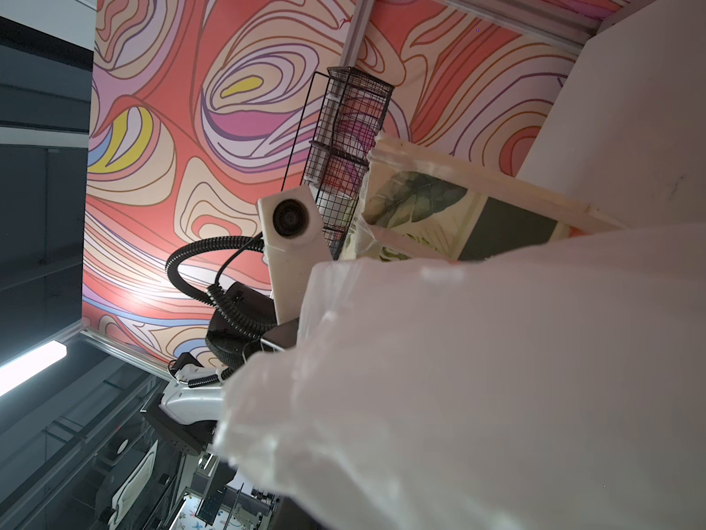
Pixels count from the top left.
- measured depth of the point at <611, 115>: 39.6 centimeters.
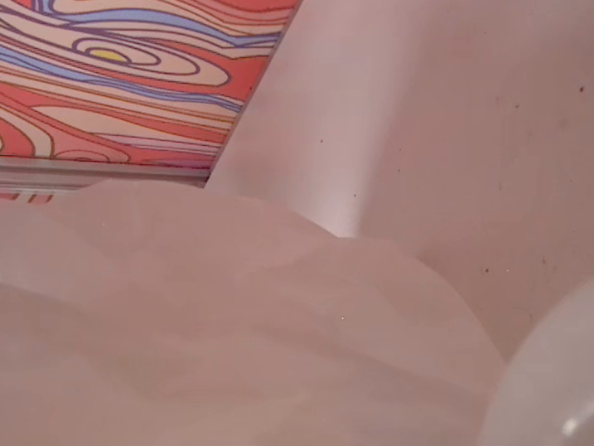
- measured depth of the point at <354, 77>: 35.6 centimeters.
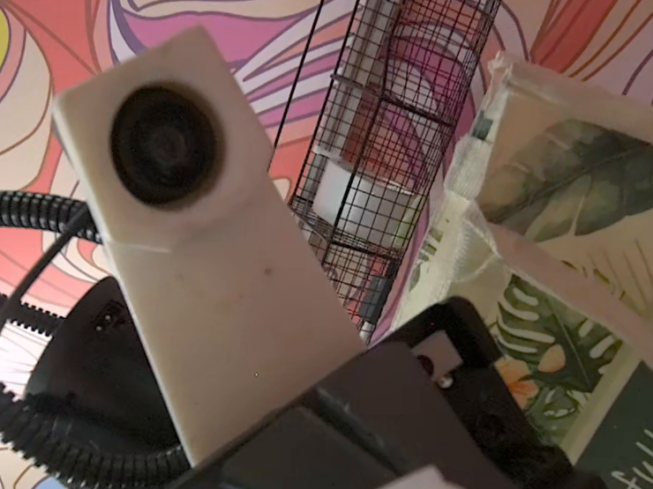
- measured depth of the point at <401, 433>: 9.4 centimeters.
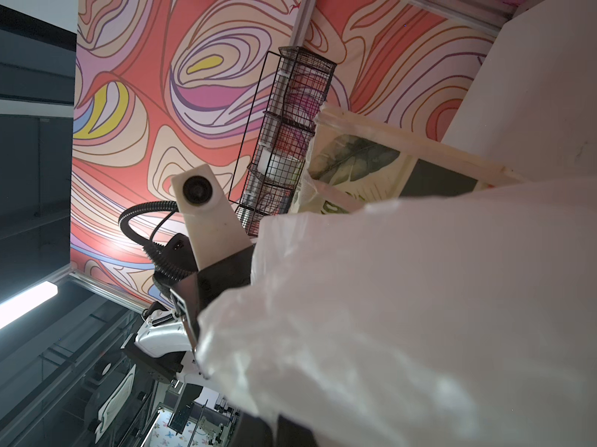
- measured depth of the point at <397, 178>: 27.4 centimeters.
